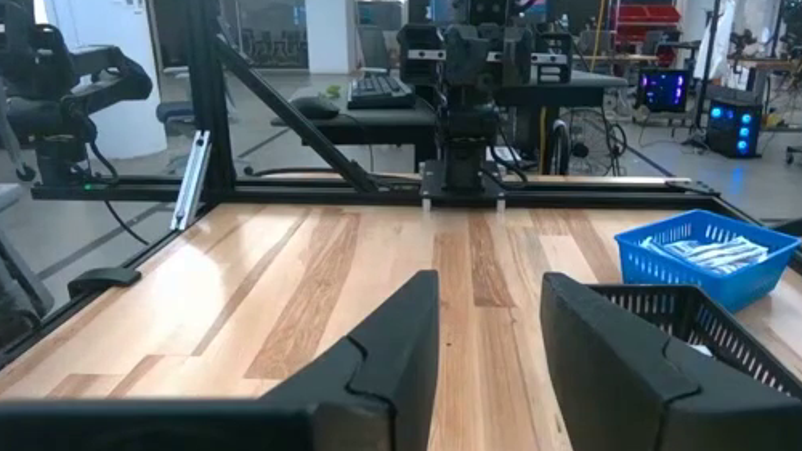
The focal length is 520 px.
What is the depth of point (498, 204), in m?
0.757
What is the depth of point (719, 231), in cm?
56.7
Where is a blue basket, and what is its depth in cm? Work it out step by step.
Location: (738, 288)
Edge pixels: (618, 234), (780, 277)
Size in the image = sqrt((780 - 618)^2 + (277 - 234)^2) = 168 px
Actual size ≈ 15.2 cm
Distance = focal length * actual size / size in the image = 520 * 15.2 / 168 = 47.0 cm
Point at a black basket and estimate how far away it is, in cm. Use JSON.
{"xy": [674, 307], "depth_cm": 41.7}
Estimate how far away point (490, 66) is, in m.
0.563
